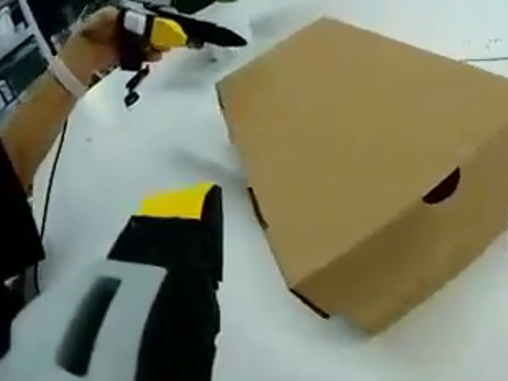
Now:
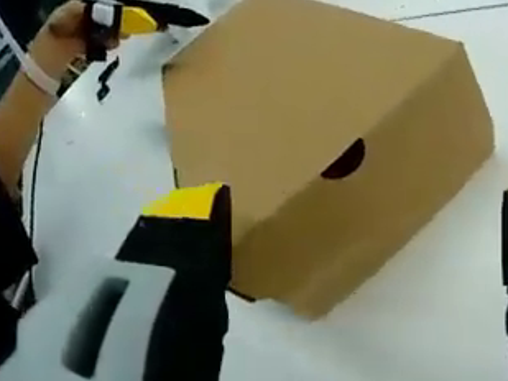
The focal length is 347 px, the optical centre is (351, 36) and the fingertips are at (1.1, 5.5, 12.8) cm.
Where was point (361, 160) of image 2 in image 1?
[454, 188]
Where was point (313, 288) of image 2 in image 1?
[379, 305]
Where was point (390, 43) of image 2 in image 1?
[466, 84]
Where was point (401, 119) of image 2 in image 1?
[484, 157]
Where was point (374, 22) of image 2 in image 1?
[445, 61]
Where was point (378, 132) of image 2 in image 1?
[468, 165]
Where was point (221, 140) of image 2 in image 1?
[299, 165]
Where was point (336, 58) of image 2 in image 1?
[417, 95]
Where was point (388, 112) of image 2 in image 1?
[476, 149]
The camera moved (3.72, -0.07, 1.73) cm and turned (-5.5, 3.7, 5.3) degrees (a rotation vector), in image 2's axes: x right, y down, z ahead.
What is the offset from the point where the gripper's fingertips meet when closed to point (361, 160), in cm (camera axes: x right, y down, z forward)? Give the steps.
Match in image 1: (454, 188)
Lens distortion: too large to triangulate
Estimated depth ≈ 13.4 cm
Right of the camera ≈ 0.4 cm
Down from the camera ≈ 5.0 cm
Offset = (right, down, depth) − fingertips = (0.4, 5.0, 13.4) − (1.1, 5.5, 12.8) = (-0.7, -0.5, 0.6) cm
Is that point where the fingertips would close? maybe
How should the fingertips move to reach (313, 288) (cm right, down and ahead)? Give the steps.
Match in image 1: (379, 305)
Lens distortion: too large to triangulate
Estimated depth ≈ 13.8 cm
Right of the camera ≈ -1.9 cm
Down from the camera ≈ 12.5 cm
Offset = (right, down, depth) − fingertips = (-1.9, 12.5, 13.8) − (1.1, 5.5, 12.8) = (-3.0, 7.0, 1.0) cm
Is that point where the fingertips would close? no
